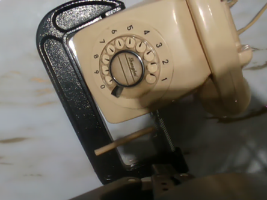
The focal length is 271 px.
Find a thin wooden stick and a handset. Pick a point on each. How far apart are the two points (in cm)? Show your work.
Thin wooden stick: at (124, 142), depth ~ 42.1 cm
Handset: at (221, 54), depth ~ 31.0 cm
Offset across the image ~ 15.6 cm
Depth offset = 42.1 - 31.0 = 11.1 cm
Total distance = sqrt(offset across the image**2 + depth offset**2) = sqrt(15.6**2 + 11.1**2) = 19.1 cm
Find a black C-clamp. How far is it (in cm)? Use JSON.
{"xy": [70, 103], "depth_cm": 40.7}
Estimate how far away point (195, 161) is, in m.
0.442
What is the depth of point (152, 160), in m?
0.428
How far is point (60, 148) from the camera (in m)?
0.426
